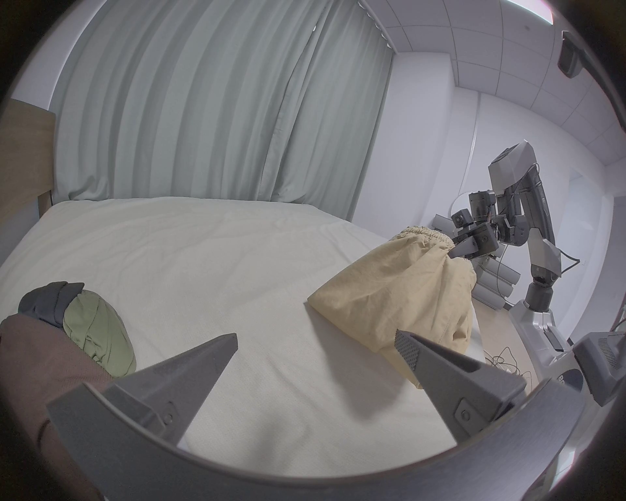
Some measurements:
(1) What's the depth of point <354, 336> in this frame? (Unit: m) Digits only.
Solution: 0.23
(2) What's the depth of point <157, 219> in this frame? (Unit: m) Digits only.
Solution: 0.48
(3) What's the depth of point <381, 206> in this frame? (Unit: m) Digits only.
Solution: 2.06
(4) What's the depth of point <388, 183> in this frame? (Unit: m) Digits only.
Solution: 1.96
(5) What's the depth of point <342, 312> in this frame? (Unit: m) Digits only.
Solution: 0.25
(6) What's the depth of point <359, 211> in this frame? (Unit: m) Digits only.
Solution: 2.20
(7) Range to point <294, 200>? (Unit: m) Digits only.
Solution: 1.52
